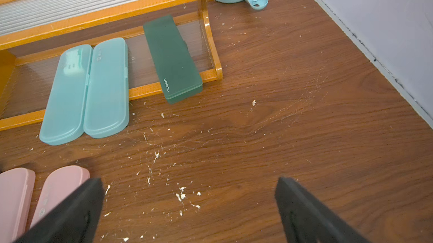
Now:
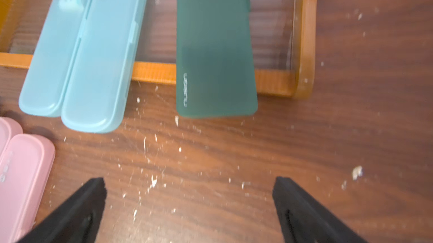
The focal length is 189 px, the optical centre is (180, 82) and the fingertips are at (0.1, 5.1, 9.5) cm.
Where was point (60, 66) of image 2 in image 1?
[75, 104]
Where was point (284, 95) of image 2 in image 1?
[213, 79]
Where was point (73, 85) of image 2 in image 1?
[90, 110]
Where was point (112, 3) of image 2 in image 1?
[107, 61]
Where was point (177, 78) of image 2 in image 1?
[160, 82]
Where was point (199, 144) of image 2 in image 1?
[179, 121]
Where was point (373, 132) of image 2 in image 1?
[254, 85]
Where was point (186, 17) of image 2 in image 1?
[157, 56]
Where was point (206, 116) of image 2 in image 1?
[181, 94]
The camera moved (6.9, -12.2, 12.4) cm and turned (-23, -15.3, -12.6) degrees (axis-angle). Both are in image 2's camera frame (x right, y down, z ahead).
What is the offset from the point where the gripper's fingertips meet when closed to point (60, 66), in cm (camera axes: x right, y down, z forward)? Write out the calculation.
Same point in image 1: (75, 104)
Lens distortion: small
Without the rotation = (75, 104) rotated by (23, 15.3, 12.6) degrees = (136, 11)
Parallax in x = 136 - 60 = 76 px
Pixels from centre = 136 - 180 = -44 px
Depth = (focal length * move right - pixels from centre * move ahead) / parallax = (189 * 6.9 - (-44) * 12.4) / 76 = (1304.1 - (-545.6)) / 76 = 1849.7 / 76 = 24.3 cm
Right of the camera ~ -15.6 cm
Down from the camera ~ -2.0 cm
Offset = (right, down, depth) - fingertips = (-15.6, -2.0, 24.3) - (0.1, 5.1, 9.5) = (-15.7, -7.1, 14.8) cm
Between the fingers? no
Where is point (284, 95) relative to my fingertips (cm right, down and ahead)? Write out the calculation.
Same point in image 1: (213, 79)
Lens distortion: small
Without the rotation = (213, 79) rotated by (23, 15.3, 12.6) degrees = (284, 10)
Parallax in y = 10 - 95 = -85 px
Pixels from centre = 10 - 82 = -72 px
Depth = (focal length * move down - pixels from centre * move ahead) / parallax = (189 * (-12.2) - (-72) * 12.4) / (-85) = (-2305.8 - (-892.8)) / (-85) = -1413 / (-85) = 16.6 cm
Right of the camera = (x - centre x) * depth / focal length = (284 - 180) * 16.6 / 189 = 9.1 cm
Down from the camera = (y - centre y) * depth / focal length = (95 - 82) * 16.6 / 189 = 1.1 cm
Offset = (right, down, depth) - fingertips = (9.1, 1.1, 16.6) - (0.1, 5.1, 9.5) = (9.0, -4.0, 7.1) cm
Between the fingers? no
